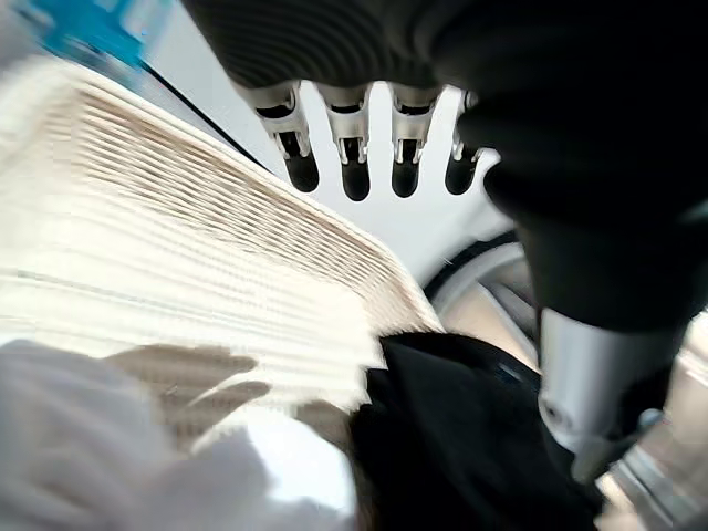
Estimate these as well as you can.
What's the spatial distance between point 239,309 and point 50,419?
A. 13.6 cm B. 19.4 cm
A. 13.6 cm
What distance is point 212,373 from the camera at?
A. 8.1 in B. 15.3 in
A. 8.1 in
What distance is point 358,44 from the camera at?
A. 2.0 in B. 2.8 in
B. 2.8 in
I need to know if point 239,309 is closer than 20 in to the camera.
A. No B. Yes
B. Yes
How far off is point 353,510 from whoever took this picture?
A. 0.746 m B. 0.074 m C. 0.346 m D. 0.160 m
D. 0.160 m
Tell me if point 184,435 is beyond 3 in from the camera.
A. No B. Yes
B. Yes
